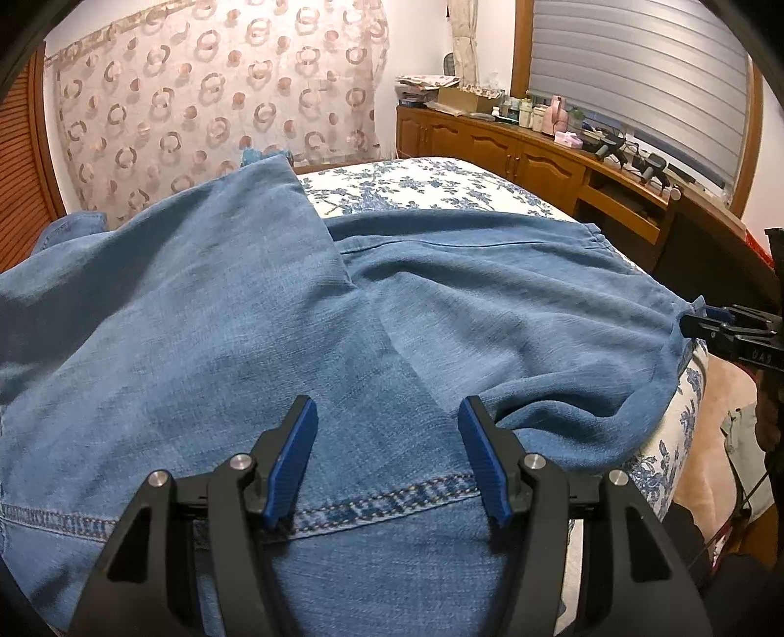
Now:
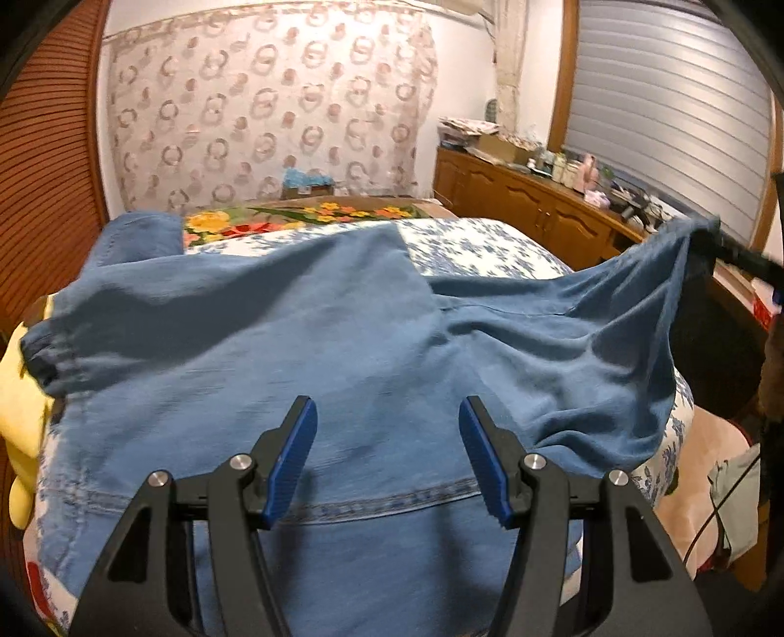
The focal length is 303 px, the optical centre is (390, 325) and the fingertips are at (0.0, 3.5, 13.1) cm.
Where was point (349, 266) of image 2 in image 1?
[219, 215]
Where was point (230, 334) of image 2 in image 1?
[102, 320]
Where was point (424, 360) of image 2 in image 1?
[308, 321]
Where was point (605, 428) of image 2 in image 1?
[592, 396]
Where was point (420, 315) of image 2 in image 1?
[305, 257]
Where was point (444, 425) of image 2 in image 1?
[341, 410]
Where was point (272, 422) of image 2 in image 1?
[127, 418]
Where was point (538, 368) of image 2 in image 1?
[490, 314]
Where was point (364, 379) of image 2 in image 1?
[224, 359]
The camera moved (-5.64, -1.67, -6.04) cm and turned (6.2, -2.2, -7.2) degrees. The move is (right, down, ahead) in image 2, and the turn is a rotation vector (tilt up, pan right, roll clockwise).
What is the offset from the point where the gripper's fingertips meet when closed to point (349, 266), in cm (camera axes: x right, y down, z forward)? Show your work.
Same point in image 1: (219, 215)
Lens distortion: too large to triangulate
Depth ≈ 22.2 cm
Right of the camera = (x - centre x) · depth / focal length = (349 - 390) · 22.2 / 303 = -3.0 cm
Down from the camera = (y - centre y) · depth / focal length = (266 - 325) · 22.2 / 303 = -4.3 cm
From the fingertips = (right, down, depth) - fingertips = (-3.0, -4.3, 22.2) - (0.0, 3.5, 13.1) = (-3.0, -7.8, 9.1) cm
Is that point where the fingertips would close? no
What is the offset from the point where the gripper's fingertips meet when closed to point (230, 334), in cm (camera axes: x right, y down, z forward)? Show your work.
Same point in image 1: (102, 320)
Lens distortion: too large to triangulate
Depth ≈ 18.4 cm
Right of the camera ≈ -10.8 cm
Down from the camera ≈ 0.6 cm
From the fingertips = (right, down, depth) - fingertips = (-10.8, 0.6, 18.4) - (0.0, 3.5, 13.1) = (-10.8, -2.9, 5.3) cm
Is that point where the fingertips would close? no
